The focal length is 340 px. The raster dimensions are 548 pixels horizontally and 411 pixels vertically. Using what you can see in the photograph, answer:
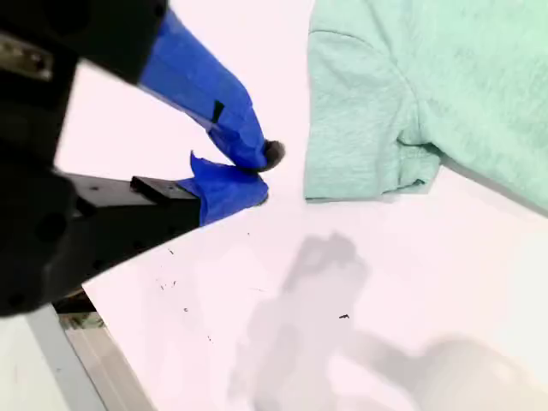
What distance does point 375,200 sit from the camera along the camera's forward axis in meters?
0.155

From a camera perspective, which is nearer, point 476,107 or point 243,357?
point 476,107

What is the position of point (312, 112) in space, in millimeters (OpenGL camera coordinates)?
(18, 49, -168)

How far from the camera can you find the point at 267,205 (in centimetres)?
18.6

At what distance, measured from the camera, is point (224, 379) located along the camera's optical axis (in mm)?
197

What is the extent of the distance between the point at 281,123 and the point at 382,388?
138 mm

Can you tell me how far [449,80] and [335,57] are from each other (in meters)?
0.053

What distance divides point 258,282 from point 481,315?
0.107 metres

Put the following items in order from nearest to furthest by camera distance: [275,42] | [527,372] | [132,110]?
[527,372]
[275,42]
[132,110]

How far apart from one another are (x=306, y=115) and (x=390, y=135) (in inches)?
1.84

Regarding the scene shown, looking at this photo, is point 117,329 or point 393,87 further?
point 117,329

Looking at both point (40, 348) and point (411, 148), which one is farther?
point (40, 348)

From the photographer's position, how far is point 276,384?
0.179m

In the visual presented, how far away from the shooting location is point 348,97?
0.521ft

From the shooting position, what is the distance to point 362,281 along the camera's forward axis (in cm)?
15.7

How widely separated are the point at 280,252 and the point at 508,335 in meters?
0.105

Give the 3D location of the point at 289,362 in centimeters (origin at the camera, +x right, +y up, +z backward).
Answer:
(0.7, -8.0, -17.6)

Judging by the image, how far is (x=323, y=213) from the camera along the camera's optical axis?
169 mm

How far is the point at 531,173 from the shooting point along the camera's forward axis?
12.2cm

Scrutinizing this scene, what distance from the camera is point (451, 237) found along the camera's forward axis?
138 millimetres

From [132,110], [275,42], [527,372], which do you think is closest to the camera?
[527,372]

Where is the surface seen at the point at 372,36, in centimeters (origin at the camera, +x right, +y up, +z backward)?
(4.3, 7.9, -15.2)

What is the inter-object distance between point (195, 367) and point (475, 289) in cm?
16.4
